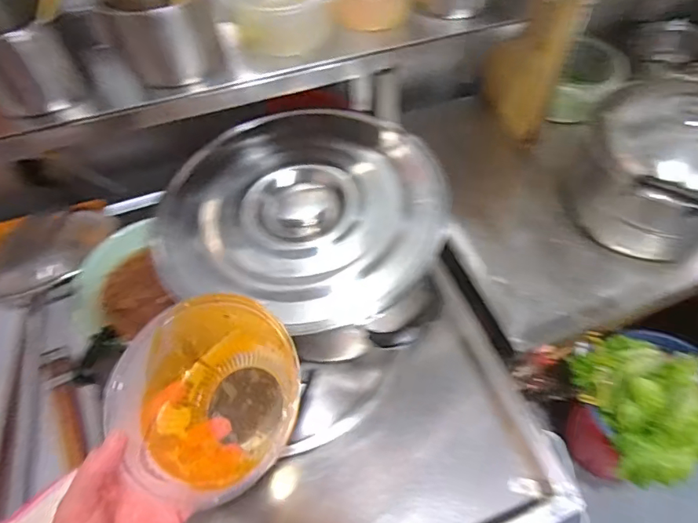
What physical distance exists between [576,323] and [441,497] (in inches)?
11.54

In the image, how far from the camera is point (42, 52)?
564 mm

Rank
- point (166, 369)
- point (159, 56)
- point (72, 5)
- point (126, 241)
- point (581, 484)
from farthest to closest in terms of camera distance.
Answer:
point (581, 484) > point (126, 241) > point (159, 56) > point (72, 5) > point (166, 369)

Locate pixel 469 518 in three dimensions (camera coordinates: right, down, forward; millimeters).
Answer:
(139, 297, 564)

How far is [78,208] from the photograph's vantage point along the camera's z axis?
798 millimetres

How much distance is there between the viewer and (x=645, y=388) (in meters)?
1.01

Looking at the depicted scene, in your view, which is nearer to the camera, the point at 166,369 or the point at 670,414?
the point at 166,369

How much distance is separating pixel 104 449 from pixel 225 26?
1.631 feet

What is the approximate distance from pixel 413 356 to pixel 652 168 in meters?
0.42

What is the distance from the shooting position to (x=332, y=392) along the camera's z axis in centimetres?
67.2

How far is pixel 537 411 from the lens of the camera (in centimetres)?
134.8

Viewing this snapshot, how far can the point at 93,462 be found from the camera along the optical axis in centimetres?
34.1

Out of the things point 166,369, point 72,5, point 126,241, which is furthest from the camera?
point 126,241

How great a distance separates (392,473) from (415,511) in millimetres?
50

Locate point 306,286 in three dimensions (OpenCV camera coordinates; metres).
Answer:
(-0.050, 0.031, 0.609)

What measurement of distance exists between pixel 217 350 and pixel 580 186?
587 millimetres

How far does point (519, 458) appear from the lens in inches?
23.03

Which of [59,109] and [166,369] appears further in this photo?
[59,109]

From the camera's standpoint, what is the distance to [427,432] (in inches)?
24.36

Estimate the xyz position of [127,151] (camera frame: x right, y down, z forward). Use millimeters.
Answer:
(-362, -180, 847)

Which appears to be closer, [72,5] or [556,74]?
[72,5]

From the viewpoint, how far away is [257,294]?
606 millimetres

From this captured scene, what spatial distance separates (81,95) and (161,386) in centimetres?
40.5
